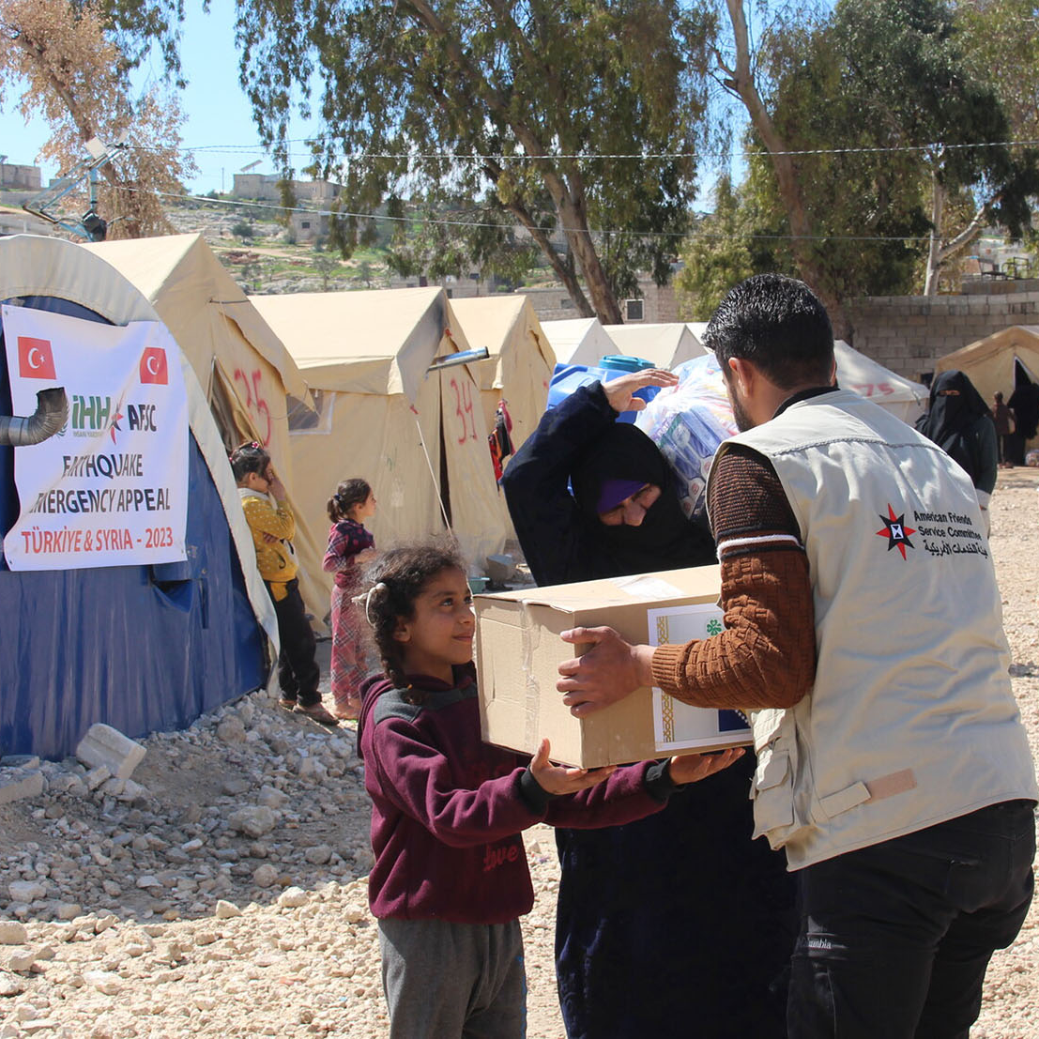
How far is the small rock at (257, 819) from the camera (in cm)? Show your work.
Endpoints: (228, 817), (280, 817)
Physical span: about 21.1 cm
Apparent span = 280 - 228 = 52 px
Focal length: about 1320 px
Distance from the camera = focal length * physical span / apparent span = 1320 * 21.1 / 52 = 535.6 cm
